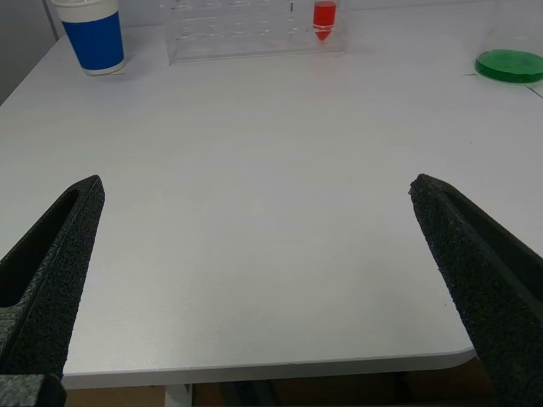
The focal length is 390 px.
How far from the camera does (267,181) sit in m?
0.333

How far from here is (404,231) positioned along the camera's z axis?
29.2cm

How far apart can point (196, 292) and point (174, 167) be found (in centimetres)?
13.7

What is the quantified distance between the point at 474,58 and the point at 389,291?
0.400 m

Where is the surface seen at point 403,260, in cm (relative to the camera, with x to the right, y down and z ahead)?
(8.7, 3.8, 27.2)

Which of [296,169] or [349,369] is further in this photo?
[296,169]

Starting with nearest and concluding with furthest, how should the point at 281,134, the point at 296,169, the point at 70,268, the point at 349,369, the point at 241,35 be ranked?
the point at 70,268 → the point at 349,369 → the point at 296,169 → the point at 281,134 → the point at 241,35

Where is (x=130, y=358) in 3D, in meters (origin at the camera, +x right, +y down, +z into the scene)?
(-0.080, 0.088, 0.215)

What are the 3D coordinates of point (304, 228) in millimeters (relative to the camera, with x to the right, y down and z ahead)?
(23, 18, 293)

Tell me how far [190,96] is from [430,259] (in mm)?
312

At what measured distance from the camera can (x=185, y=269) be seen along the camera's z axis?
26.3 cm

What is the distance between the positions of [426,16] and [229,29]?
1.043 feet

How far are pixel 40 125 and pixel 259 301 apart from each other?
1.078 feet

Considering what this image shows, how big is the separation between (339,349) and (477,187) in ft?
0.617

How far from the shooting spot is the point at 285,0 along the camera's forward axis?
0.619 m

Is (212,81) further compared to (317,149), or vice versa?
(212,81)

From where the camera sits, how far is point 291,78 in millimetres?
479

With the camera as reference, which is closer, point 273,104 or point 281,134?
point 281,134

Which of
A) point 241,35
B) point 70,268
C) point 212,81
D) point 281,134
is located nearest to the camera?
point 70,268

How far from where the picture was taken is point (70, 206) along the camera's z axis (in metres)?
0.098

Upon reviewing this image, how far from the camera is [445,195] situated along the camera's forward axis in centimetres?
11.2

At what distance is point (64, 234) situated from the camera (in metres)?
0.088

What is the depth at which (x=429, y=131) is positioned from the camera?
391 mm
